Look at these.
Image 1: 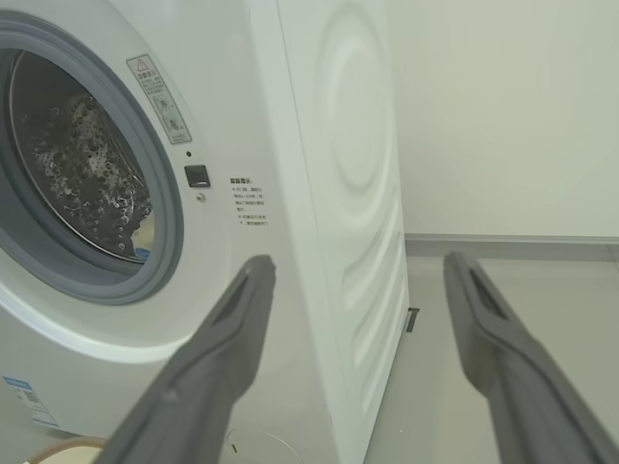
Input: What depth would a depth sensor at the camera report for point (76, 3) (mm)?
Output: 372 mm.
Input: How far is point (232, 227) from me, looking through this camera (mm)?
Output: 409 mm.
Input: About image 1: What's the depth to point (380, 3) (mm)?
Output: 575 mm.
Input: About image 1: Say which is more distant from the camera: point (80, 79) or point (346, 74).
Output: Point (346, 74).
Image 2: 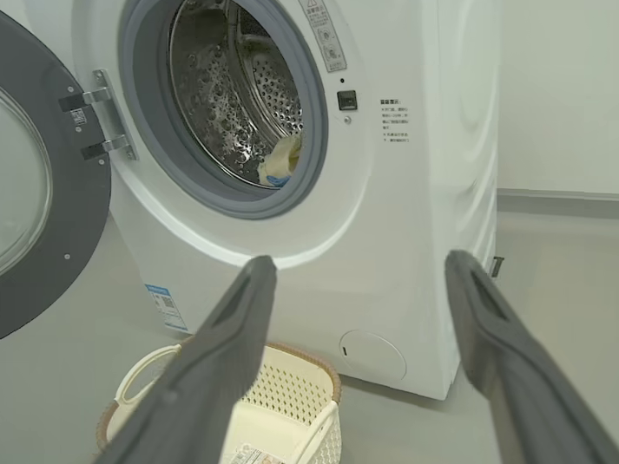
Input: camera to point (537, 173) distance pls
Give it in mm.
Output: 997 mm.
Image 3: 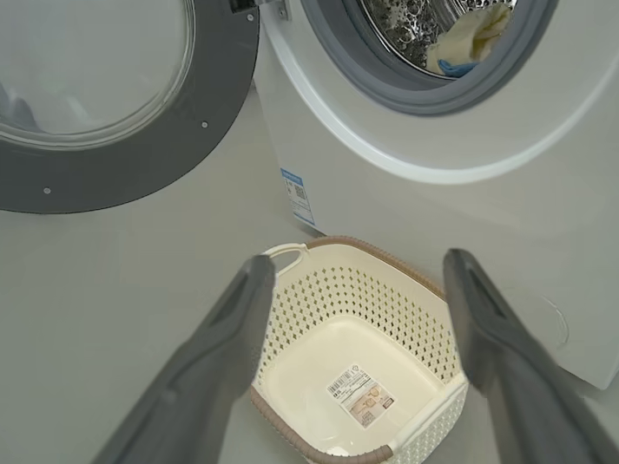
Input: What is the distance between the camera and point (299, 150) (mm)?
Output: 695 mm.
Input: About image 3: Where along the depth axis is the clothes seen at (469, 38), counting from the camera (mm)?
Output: 502 mm.
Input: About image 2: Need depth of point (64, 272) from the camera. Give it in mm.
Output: 661 mm.
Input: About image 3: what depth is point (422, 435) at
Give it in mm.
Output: 377 mm.
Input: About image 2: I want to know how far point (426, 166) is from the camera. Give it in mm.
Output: 440 mm.
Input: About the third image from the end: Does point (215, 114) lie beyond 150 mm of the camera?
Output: Yes.
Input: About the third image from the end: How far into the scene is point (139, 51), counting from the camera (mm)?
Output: 375 mm.
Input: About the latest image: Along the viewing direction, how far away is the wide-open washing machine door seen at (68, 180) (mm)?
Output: 536 mm.
